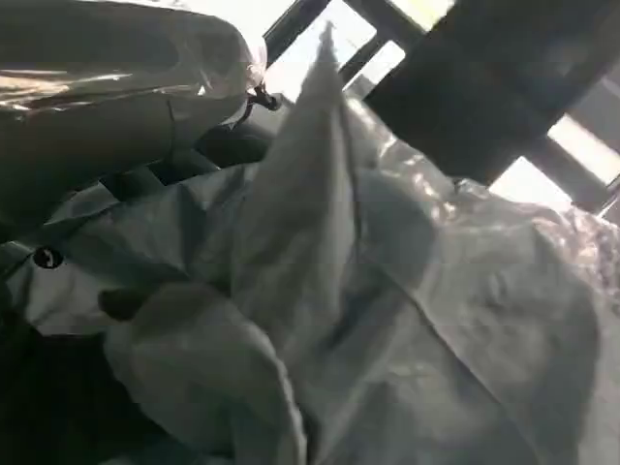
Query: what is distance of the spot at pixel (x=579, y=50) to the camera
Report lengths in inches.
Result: Roughly 14.0 in.
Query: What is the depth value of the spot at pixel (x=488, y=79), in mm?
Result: Close to 371 mm.
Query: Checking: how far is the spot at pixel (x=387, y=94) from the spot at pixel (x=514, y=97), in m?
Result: approx 0.112 m
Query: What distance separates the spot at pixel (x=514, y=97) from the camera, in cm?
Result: 36.6 cm.
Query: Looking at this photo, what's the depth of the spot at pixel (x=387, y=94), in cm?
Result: Somewhere near 39.0 cm.
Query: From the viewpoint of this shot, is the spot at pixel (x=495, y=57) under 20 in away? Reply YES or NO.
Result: YES.
